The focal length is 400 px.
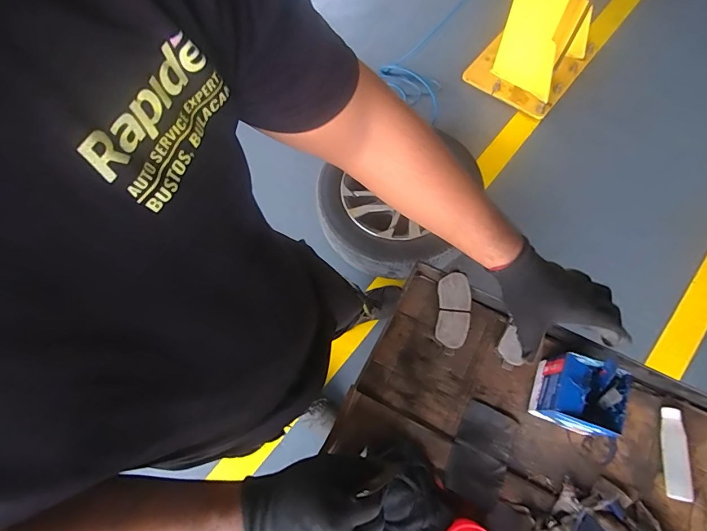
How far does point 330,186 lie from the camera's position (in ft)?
4.798

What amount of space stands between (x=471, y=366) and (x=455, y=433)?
9.2cm

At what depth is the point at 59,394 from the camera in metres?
0.211

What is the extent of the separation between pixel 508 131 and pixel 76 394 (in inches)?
77.03

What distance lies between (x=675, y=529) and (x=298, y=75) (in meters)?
0.668

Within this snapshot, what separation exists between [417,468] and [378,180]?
0.363 metres

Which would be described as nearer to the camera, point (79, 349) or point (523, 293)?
point (79, 349)

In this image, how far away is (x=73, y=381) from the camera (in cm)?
21.7

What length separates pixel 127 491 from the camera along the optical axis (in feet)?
1.223

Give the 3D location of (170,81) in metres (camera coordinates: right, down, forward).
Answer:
(-0.095, -0.096, 0.208)

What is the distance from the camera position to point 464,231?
435mm

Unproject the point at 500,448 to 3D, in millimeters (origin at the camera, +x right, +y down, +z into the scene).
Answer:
(192, 238, 526)

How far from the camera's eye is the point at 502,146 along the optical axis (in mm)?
1882

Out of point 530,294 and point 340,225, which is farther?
point 340,225

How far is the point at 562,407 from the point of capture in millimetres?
471

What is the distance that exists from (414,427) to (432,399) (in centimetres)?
4.5

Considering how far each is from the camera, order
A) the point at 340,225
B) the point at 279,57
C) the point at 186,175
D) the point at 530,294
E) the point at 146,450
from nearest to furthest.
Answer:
the point at 186,175
the point at 279,57
the point at 146,450
the point at 530,294
the point at 340,225

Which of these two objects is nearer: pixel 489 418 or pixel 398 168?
pixel 398 168

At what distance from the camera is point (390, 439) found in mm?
525

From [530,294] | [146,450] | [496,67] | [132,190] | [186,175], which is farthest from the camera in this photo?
[496,67]

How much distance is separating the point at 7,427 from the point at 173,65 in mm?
197

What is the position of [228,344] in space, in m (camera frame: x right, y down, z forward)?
(-0.100, 0.063, 0.320)

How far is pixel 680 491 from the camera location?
19.62 inches
